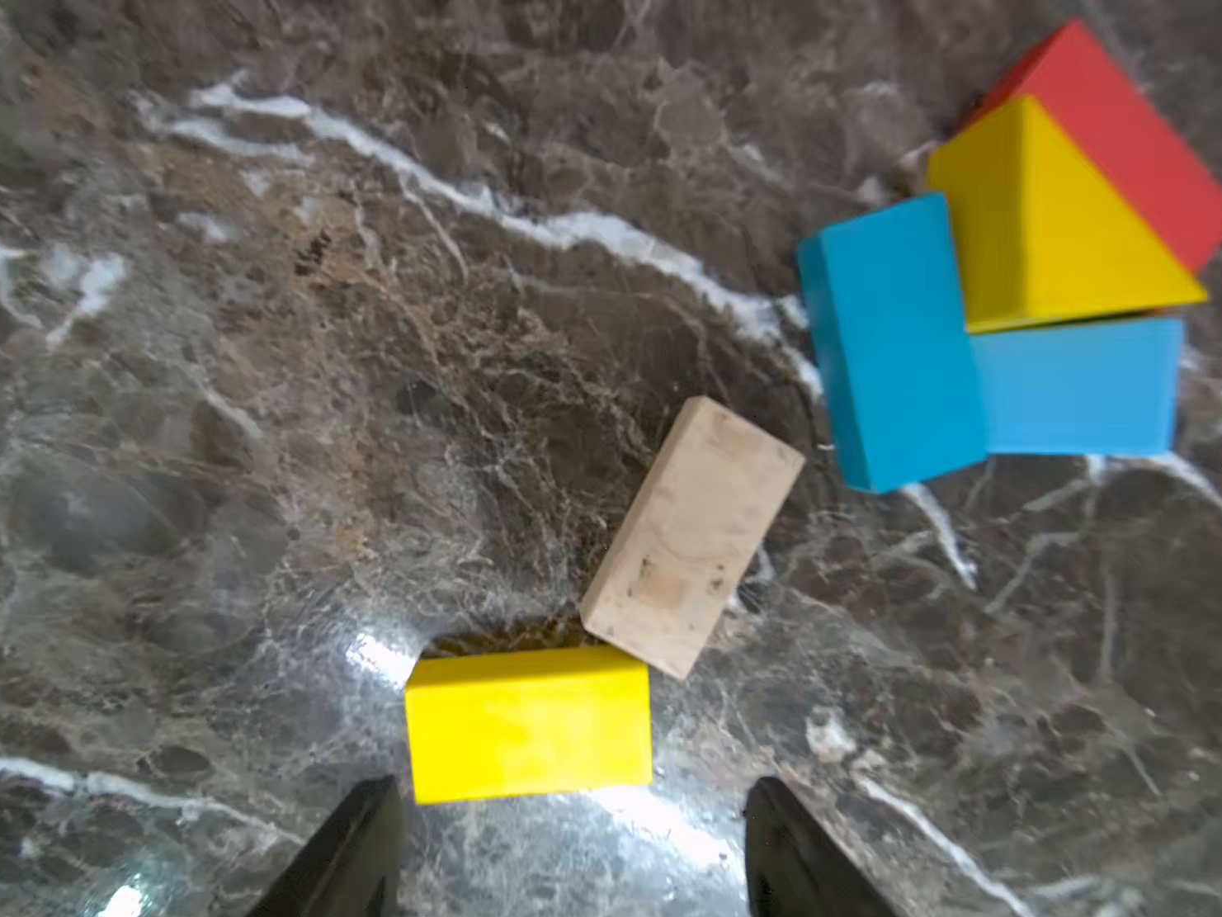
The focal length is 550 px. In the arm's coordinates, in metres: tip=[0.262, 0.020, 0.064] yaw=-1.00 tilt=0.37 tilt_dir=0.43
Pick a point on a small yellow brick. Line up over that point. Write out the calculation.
Small yellow brick: pixel (526, 725)
Where the gripper would land: (558, 695)
Error right in the picture ≈ -0.008 m
Error up in the picture ≈ -0.007 m
Picture right, in the arm's axes = (cos(yaw), sin(yaw)) = (cos(-1.00), sin(-1.00)) = (0.540, -0.841)
Picture up, in the arm's axes = (-sin(yaw), cos(yaw)) = (0.841, 0.540)
Move = error right × picture right + error up × picture up = -0.008 × (0.540, -0.841) + (-0.007) × (0.841, 0.540) = (-0.010, 0.003) m
Goal = tip + move = (0.262, 0.020) + (-0.010, 0.003) = (0.252, 0.023) m
Distance to move = √((-0.010)² + 0.003²) = 0.010 m
Lined up before the move (within 0.02 m)? 0.010 < 0.02, so yes
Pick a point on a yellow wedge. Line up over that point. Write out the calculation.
Yellow wedge: pixel (1042, 224)
Where the gripper would land: (558, 695)
Error right in the picture ≈ 0.098 m
Error up in the picture ≈ 0.100 m
Picture right, in the arm's axes = (cos(yaw), sin(yaw)) = (cos(-1.00), sin(-1.00)) = (0.540, -0.841)
Picture up, in the arm's axes = (-sin(yaw), cos(yaw)) = (0.841, 0.540)
Move = error right × picture right + error up × picture up = 0.098 × (0.540, -0.841) + 0.100 × (0.841, 0.540) = (0.137, -0.028) m
Goal = tip + move = (0.262, 0.020) + (0.137, -0.028) = (0.399, -0.008) m
Distance to move = √(0.137² + (-0.028)²) = 0.140 m
Lined up before the move (within 0.02 m)? 0.140 ≥ 0.02, so no
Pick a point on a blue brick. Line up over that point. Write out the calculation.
Blue brick: pixel (892, 343)
Where the gripper would land: (558, 695)
Error right in the picture ≈ 0.078 m
Error up in the picture ≈ 0.078 m
Picture right, in the arm's axes = (cos(yaw), sin(yaw)) = (cos(-1.00), sin(-1.00)) = (0.540, -0.841)
Picture up, in the arm's axes = (-sin(yaw), cos(yaw)) = (0.841, 0.540)
Move = error right × picture right + error up × picture up = 0.078 × (0.540, -0.841) + 0.078 × (0.841, 0.540) = (0.108, -0.023) m
Goal = tip + move = (0.262, 0.020) + (0.108, -0.023) = (0.370, -0.003) m
Distance to move = √(0.108² + (-0.023)²) = 0.110 m
Lined up before the move (within 0.02 m)? 0.110 ≥ 0.02, so no
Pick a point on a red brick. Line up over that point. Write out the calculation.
Red brick: pixel (1127, 137)
Where the gripper would land: (558, 695)
Error right in the picture ≈ 0.129 m
Error up in the picture ≈ 0.121 m
Picture right, in the arm's axes = (cos(yaw), sin(yaw)) = (cos(-1.00), sin(-1.00)) = (0.540, -0.841)
Picture up, in the arm's axes = (-sin(yaw), cos(yaw)) = (0.841, 0.540)
Move = error right × picture right + error up × picture up = 0.129 × (0.540, -0.841) + 0.121 × (0.841, 0.540) = (0.171, -0.043) m
Goal = tip + move = (0.262, 0.020) + (0.171, -0.043) = (0.433, -0.023) m
Distance to move = √(0.171² + (-0.043)²) = 0.176 m
Lined up before the move (within 0.02 m)? 0.176 ≥ 0.02, so no
